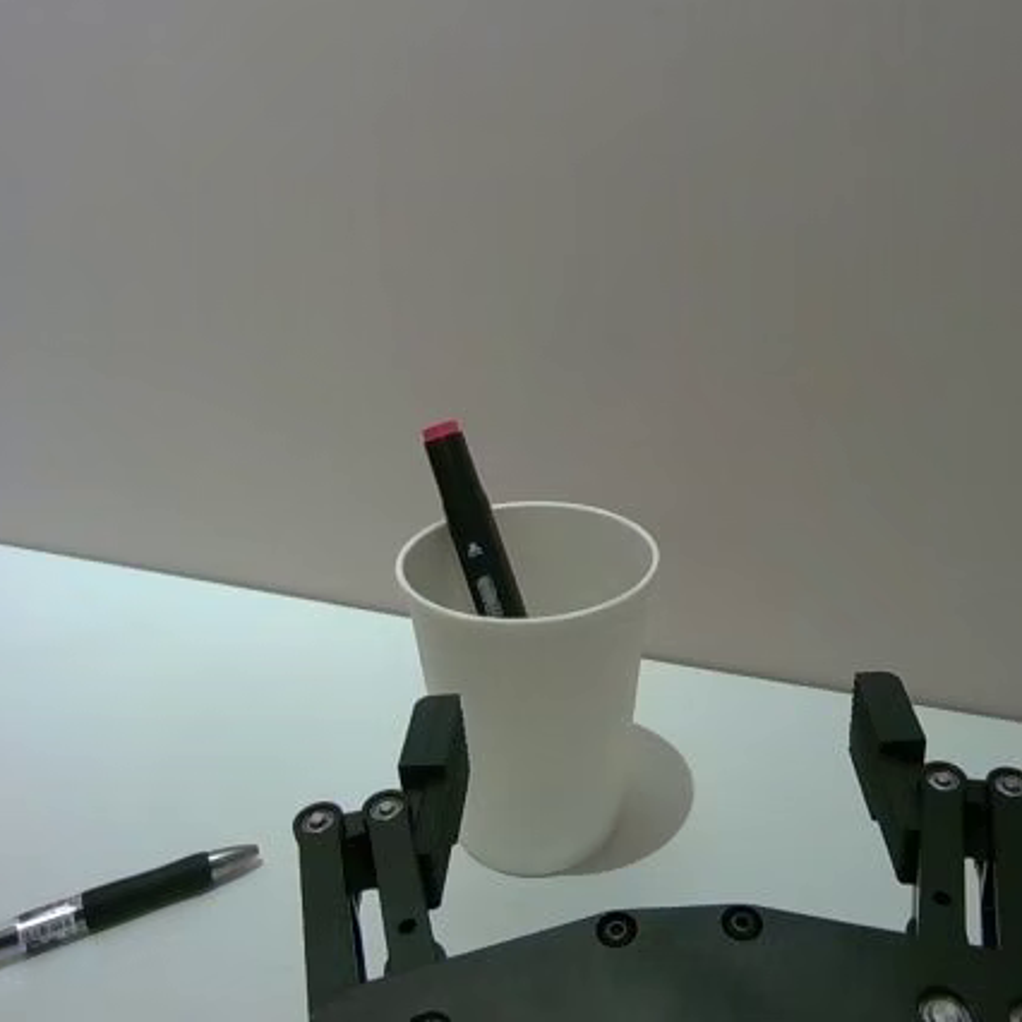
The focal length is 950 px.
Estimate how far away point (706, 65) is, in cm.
35.5
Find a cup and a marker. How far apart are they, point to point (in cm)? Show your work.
Cup: pixel (540, 680), depth ≈ 28.8 cm
Marker: pixel (466, 507), depth ≈ 33.5 cm
Difference across the image ≈ 5.9 cm
Depth difference = 33.5 - 28.8 = 4.7 cm
Straight-line distance = sqrt(difference across the image^2 + depth difference^2) = sqrt(5.9^2 + 4.7^2) = 7.5 cm
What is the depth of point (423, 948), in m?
0.124
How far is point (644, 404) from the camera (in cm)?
41.7
